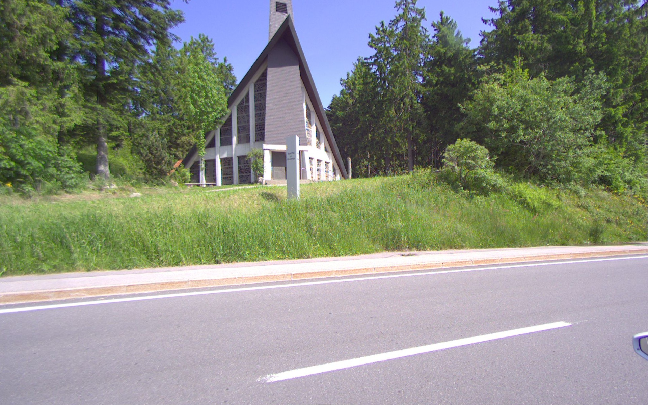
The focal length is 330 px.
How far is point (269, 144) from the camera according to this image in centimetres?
2761

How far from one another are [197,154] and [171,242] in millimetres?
25717

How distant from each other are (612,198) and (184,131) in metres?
48.2

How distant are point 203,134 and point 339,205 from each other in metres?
23.2

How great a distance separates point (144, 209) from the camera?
34.8 ft

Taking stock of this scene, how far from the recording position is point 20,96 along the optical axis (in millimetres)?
12535

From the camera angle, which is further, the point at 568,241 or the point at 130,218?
the point at 568,241

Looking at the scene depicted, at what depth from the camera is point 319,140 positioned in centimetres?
3504

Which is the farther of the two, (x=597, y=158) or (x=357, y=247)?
(x=597, y=158)

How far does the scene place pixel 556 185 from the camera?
60.1 feet

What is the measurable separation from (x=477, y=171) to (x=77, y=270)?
1476cm

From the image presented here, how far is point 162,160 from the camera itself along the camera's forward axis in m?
21.5

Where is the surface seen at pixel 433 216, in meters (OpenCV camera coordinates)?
(4.16, 0.42, 12.96)

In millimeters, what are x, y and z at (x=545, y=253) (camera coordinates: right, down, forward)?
(6628, 1400, 10035)

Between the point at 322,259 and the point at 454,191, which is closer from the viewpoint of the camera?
the point at 322,259

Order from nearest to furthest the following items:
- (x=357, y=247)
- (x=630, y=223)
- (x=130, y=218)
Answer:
(x=130, y=218)
(x=357, y=247)
(x=630, y=223)

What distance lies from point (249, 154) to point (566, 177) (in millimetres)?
21171

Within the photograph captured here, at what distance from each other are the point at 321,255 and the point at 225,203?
10.9 feet

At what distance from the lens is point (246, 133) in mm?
30089

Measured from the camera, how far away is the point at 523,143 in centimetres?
1745

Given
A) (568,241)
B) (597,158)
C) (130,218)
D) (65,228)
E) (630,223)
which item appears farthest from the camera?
(597,158)

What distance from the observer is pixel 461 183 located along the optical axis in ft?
51.6

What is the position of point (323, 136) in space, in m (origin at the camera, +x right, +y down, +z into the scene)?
(-0.33, -7.04, 35.57)
